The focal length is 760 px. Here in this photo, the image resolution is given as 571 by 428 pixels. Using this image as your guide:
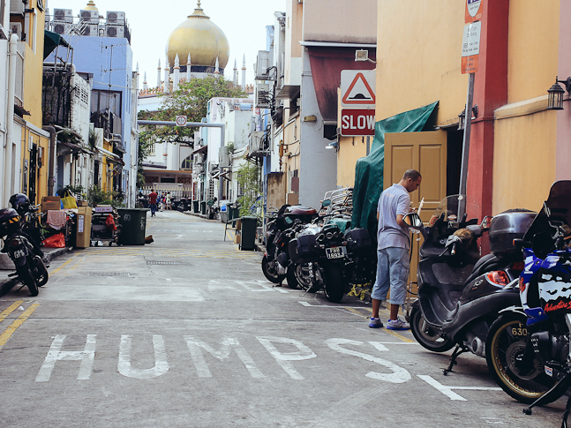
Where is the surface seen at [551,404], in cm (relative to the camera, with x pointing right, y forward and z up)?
(208, 600, -149)

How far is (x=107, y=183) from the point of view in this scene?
1916 inches

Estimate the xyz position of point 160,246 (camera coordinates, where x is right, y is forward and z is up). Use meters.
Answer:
(-3.95, 23.79, -1.03)

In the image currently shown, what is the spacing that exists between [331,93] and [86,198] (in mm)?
10694

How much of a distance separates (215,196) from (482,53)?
5769 cm

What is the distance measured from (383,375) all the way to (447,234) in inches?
75.7

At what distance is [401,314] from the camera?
1048 centimetres

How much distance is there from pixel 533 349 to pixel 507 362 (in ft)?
1.25

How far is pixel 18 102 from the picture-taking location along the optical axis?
19.8 meters

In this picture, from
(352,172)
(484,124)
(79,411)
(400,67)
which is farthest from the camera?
(352,172)

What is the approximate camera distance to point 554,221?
5.81 metres

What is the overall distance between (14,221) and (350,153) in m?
10.4

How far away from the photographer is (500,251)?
6.49 metres

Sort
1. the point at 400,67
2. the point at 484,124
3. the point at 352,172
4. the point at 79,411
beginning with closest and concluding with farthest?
the point at 79,411 < the point at 484,124 < the point at 400,67 < the point at 352,172

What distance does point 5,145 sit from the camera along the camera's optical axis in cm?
1650

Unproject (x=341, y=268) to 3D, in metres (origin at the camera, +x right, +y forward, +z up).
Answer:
(0.86, 11.78, -0.85)

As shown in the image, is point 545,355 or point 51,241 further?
point 51,241

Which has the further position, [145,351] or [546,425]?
[145,351]

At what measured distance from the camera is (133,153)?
64388mm

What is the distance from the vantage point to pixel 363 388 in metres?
6.14

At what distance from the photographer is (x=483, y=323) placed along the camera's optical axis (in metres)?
6.56

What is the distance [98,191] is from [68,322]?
70.7 ft

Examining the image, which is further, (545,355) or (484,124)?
(484,124)
